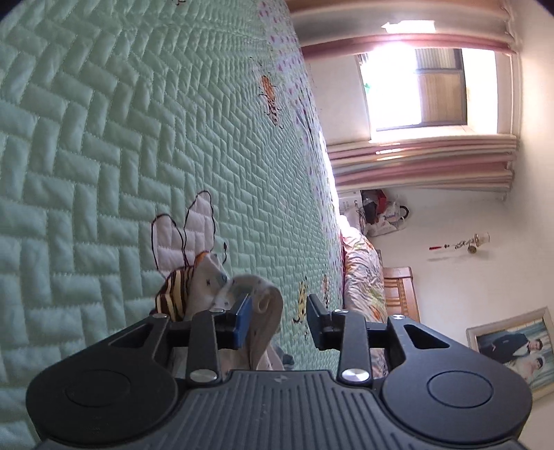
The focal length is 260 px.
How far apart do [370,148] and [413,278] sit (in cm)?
122.0

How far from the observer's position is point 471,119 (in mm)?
2221

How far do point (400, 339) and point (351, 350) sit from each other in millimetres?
18

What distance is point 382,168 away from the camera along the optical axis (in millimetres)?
2225

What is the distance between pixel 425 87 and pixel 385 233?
1.788 metres

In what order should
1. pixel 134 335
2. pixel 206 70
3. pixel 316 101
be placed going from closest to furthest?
pixel 134 335 < pixel 206 70 < pixel 316 101

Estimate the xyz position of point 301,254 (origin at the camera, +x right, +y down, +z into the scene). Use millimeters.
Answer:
(43, 30, 516)

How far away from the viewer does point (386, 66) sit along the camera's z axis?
2.026 metres

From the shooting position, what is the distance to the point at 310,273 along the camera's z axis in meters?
0.589

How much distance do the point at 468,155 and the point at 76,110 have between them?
9.144 ft

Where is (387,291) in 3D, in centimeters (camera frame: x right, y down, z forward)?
(83.5, 40.4, 185.6)

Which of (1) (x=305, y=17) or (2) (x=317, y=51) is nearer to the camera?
(1) (x=305, y=17)

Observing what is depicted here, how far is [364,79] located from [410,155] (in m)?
0.884

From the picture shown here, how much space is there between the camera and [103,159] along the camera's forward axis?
109mm

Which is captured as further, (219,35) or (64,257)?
(219,35)

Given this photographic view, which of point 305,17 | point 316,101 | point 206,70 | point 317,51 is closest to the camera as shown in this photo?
point 206,70

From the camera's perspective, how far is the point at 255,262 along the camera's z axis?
0.294 meters

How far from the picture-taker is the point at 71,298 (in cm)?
8.6

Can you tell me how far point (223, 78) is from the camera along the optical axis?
0.252m

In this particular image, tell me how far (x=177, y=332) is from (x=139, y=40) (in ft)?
0.630

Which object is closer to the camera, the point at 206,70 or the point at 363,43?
the point at 206,70

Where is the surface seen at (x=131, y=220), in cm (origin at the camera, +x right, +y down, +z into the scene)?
(-8.4, -1.1, 12.9)

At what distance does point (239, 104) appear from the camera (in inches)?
11.49
